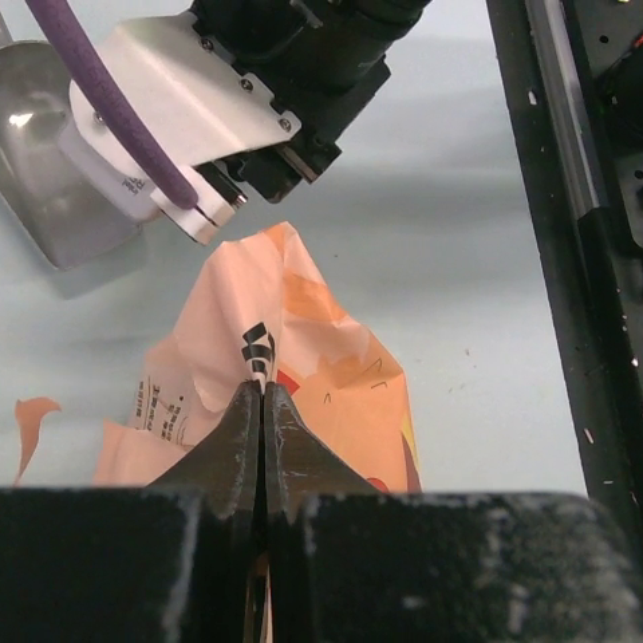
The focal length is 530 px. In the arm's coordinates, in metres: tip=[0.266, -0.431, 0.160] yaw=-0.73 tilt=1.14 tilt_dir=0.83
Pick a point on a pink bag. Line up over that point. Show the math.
Pink bag: pixel (338, 383)
Spot straight below the gripper: (261, 387)
Error right in the image ~ 0.030 m
Error up in the image ~ 0.010 m
Image right, in the arm's axes = (cos(yaw), sin(yaw)) = (cos(-0.73), sin(-0.73)) = (0.745, -0.667)
Image up, in the arm's axes = (-sin(yaw), cos(yaw)) = (0.667, 0.745)
Move = error right * image right + error up * image up = 0.030 * (0.745, -0.667) + 0.010 * (0.667, 0.745) = (0.029, -0.013) m
New position = tip + move = (0.266, -0.431) + (0.029, -0.013) = (0.295, -0.444) m
Distance to move = sqrt(0.029**2 + (-0.013)**2) = 0.032 m
Lined up already (within 0.02 m)? 0.032 >= 0.02, so no
